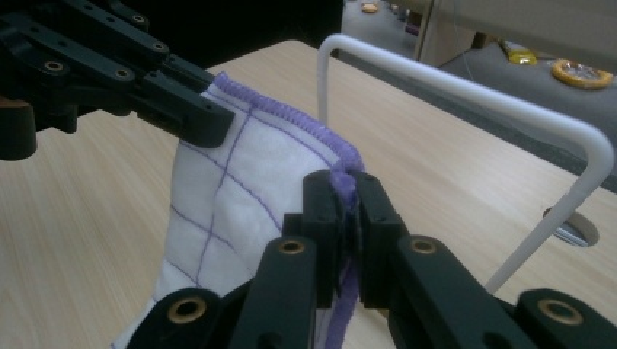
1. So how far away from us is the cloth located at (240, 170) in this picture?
15.1 centimeters
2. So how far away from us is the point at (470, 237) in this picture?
31.5 centimeters
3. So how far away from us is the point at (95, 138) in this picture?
42.5 centimeters
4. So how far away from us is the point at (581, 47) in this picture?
118.4 centimeters
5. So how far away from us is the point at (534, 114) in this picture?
13.1 centimeters
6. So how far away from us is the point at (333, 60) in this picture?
57.7 centimeters
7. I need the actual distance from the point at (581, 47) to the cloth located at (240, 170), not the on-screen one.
155.6 centimeters
